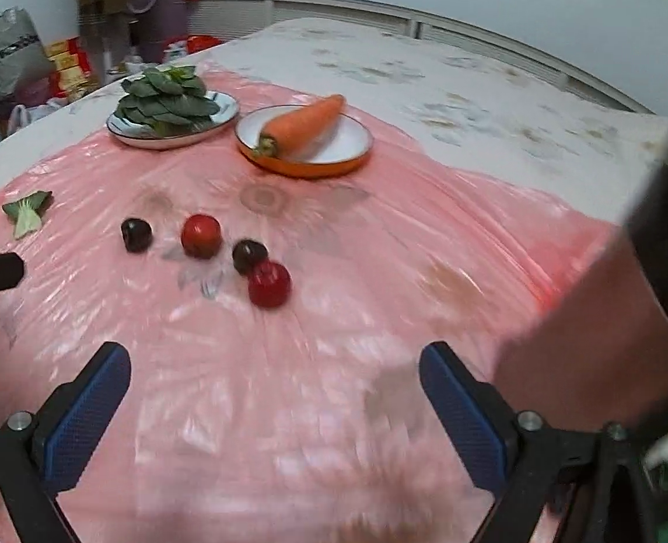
the surface at (172, 227) range from camera	297 mm
farther item, the surface at (394, 482) vs the surface at (210, 16)	the surface at (210, 16)
camera range to the surface at (263, 332)	243 mm
the surface at (213, 170) depth from viewpoint	362 mm
distance camera to the surface at (438, 473)	194 mm
camera range to the surface at (147, 347)	217 mm
